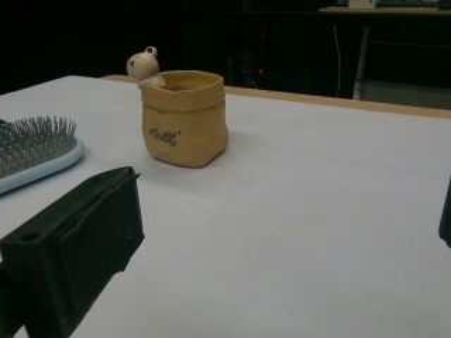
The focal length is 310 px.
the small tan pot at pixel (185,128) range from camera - 27.5 cm.
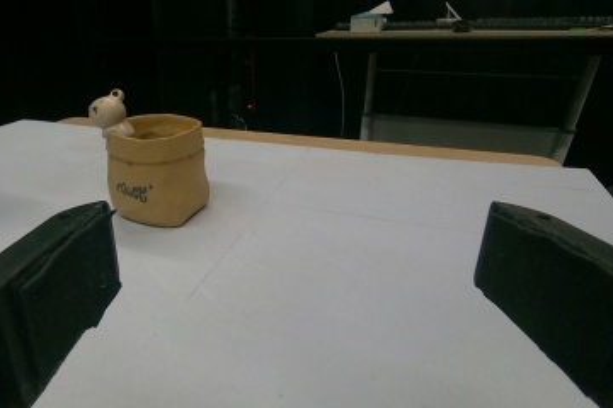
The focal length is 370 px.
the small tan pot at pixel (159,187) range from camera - 28.6 cm.
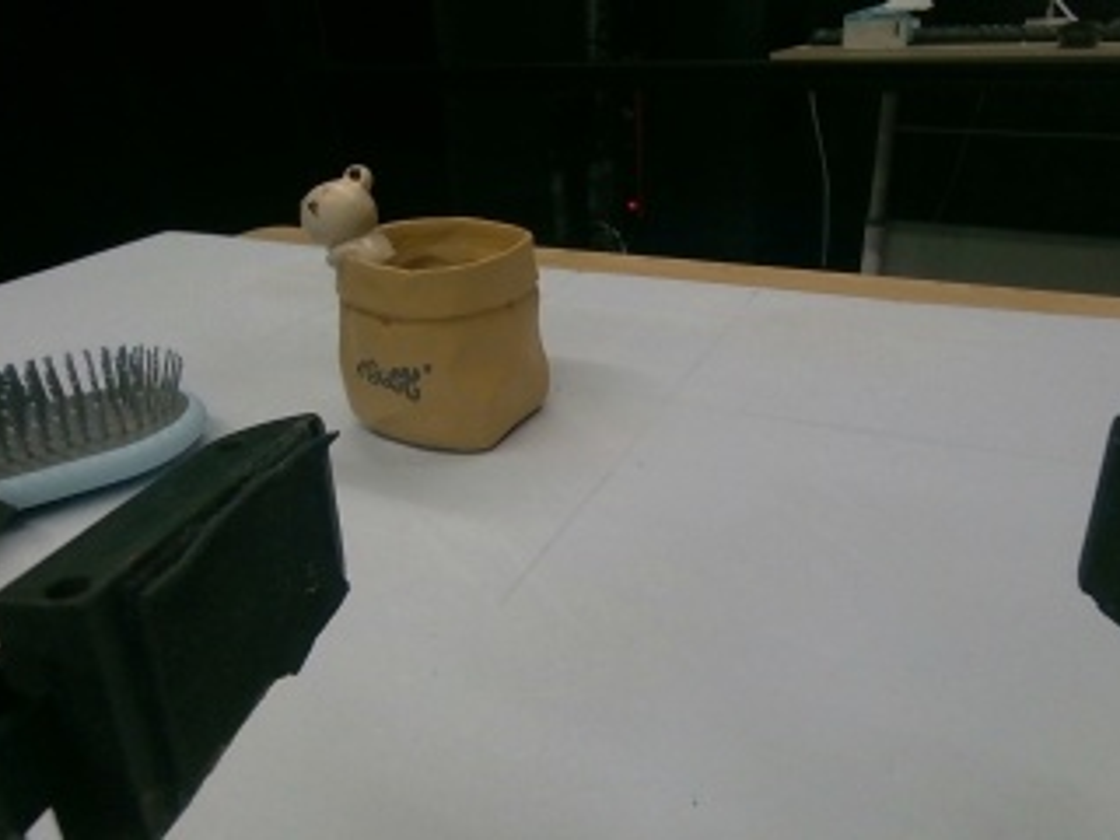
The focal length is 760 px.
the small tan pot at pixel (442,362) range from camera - 28.3 cm.
